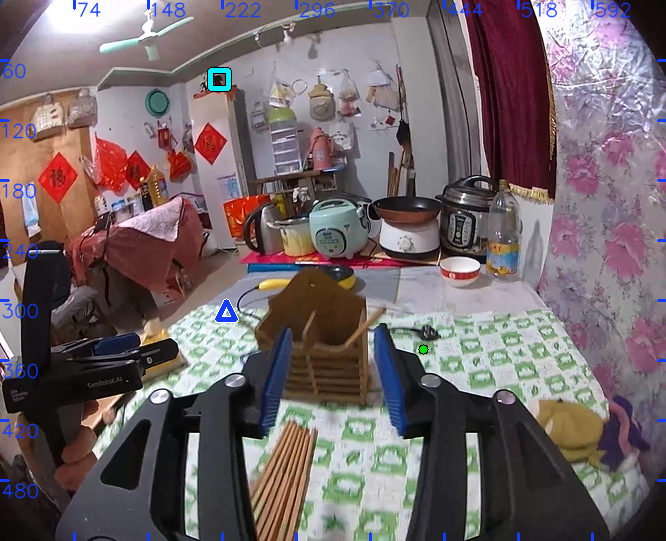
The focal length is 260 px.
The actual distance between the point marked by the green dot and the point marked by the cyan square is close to 284.8 cm.
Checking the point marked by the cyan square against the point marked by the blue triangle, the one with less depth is the point marked by the blue triangle.
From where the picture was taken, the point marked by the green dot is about 44.1 cm away.
